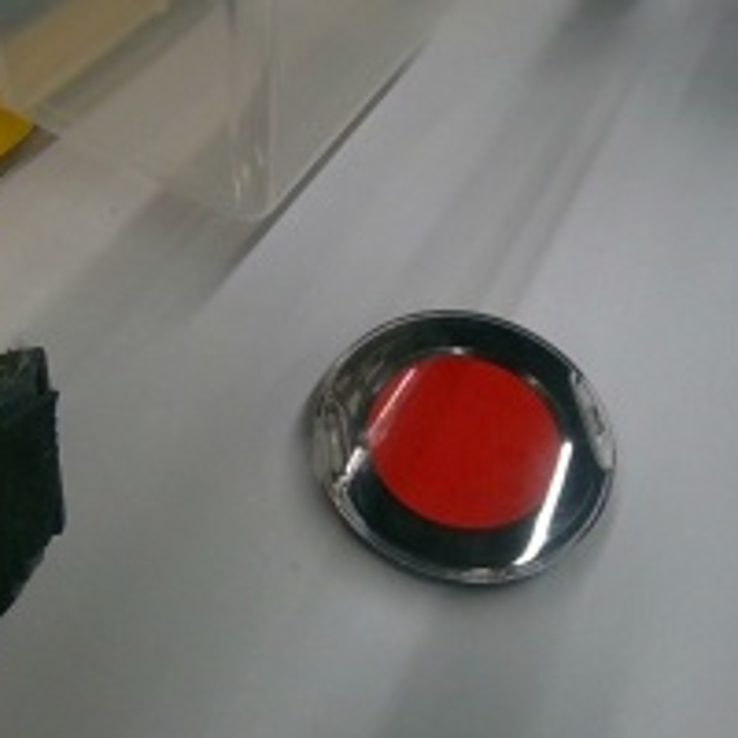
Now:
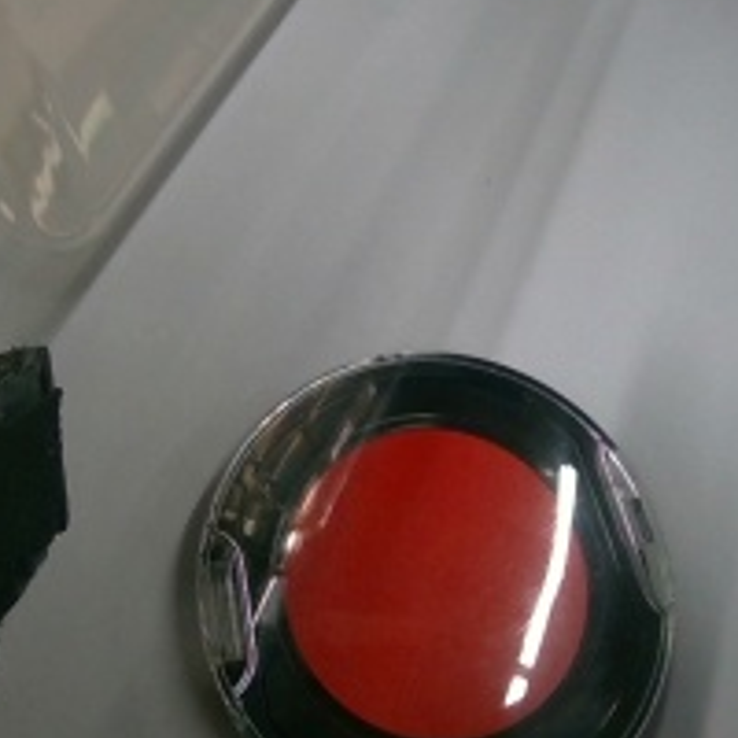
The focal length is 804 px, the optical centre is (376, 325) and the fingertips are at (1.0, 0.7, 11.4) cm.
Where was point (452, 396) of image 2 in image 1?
[478, 337]
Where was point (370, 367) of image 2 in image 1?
[427, 317]
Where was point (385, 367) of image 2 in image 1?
[436, 318]
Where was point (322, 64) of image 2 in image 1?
[402, 137]
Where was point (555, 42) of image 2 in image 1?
[563, 134]
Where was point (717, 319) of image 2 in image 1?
[662, 317]
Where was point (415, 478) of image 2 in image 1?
[453, 385]
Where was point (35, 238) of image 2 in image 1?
[230, 209]
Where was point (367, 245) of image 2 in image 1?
[425, 253]
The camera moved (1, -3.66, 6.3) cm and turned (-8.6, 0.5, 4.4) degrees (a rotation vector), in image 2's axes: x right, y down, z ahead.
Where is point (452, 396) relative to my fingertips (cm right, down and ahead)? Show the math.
Match in image 1: (478, 337)
Lens distortion: small
Without the rotation = (478, 337) rotated by (8.6, -0.5, -4.4) degrees = (468, 208)
Parallax in y = 208 - 396 = -188 px
Pixels from centre = 208 - 325 = -117 px
Depth = (focal length * move down - pixels from centre * move ahead) / parallax = (804 * (-3.66) - (-117) * 6.3) / (-188) = (-2942.64 - (-737.1)) / (-188) = -2205.54 / (-188) = 11.7 cm
Right of the camera = (x - centre x) * depth / focal length = (452 - 376) * 11.7 / 804 = 1.1 cm
Down from the camera = (y - centre y) * depth / focal length = (396 - 325) * 11.7 / 804 = 1.0 cm
Offset = (right, down, depth) - fingertips = (1.1, 1.0, 11.7) - (1.0, 0.7, 11.4) = (0.1, 0.3, 0.3) cm
Between the fingers? yes
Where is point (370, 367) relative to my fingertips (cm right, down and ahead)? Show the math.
Match in image 1: (427, 317)
Lens distortion: small
Without the rotation = (427, 317) rotated by (8.6, -0.5, -4.4) degrees = (415, 192)
Parallax in y = 192 - 367 = -175 px
Pixels from centre = 192 - 325 = -133 px
Depth = (focal length * move down - pixels from centre * move ahead) / parallax = (804 * (-3.66) - (-133) * 6.3) / (-175) = (-2942.64 - (-837.9)) / (-175) = -2104.74 / (-175) = 12.0 cm
Right of the camera = (x - centre x) * depth / focal length = (370 - 376) * 12.0 / 804 = -0.1 cm
Down from the camera = (y - centre y) * depth / focal length = (367 - 325) * 12.0 / 804 = 0.6 cm
Offset = (right, down, depth) - fingertips = (-0.1, 0.6, 12.0) - (1.0, 0.7, 11.4) = (-1.1, -0.1, 0.6) cm
Between the fingers? maybe
